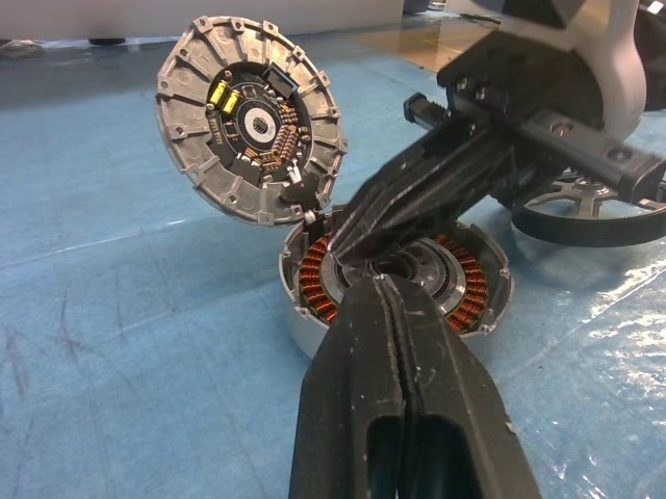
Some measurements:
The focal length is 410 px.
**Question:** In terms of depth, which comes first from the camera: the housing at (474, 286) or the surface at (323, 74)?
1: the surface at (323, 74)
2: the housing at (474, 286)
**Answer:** 2

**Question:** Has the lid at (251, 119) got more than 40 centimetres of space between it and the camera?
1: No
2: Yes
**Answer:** 1

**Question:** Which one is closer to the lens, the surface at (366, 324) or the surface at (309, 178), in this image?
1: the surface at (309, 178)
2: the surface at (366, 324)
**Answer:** 2

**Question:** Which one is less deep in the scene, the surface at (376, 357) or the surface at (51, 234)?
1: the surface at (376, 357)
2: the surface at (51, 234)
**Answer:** 1

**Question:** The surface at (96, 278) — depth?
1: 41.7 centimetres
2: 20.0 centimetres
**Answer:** 2

